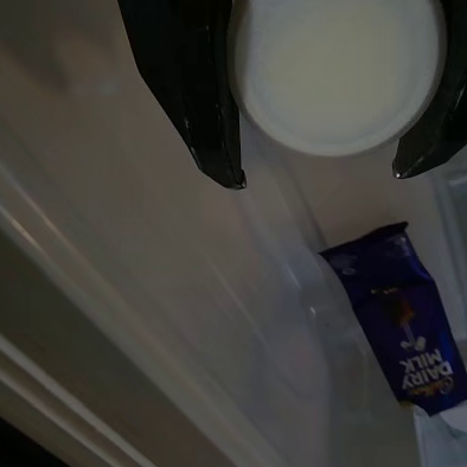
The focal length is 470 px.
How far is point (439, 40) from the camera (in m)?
0.07
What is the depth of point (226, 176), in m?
0.10
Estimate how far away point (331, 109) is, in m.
0.08
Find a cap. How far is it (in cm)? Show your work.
Pixel: (338, 51)
Endpoints: (228, 53), (445, 53)
Span in pixels = 445 − 228 = 217 px
Actual span ≈ 3.4 cm
Depth = focal length × actual span / span in pixels = 470 × 3.4 / 217 = 7.4 cm
